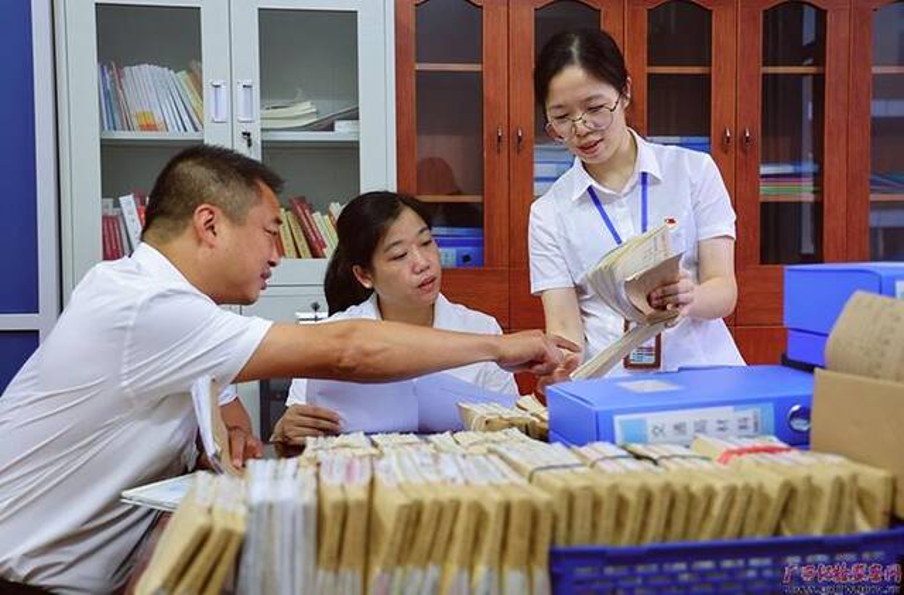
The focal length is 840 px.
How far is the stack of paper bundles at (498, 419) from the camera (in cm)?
110.1
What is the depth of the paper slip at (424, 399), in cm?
151.5
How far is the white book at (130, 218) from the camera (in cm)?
252.3
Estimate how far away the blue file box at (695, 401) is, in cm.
82.4
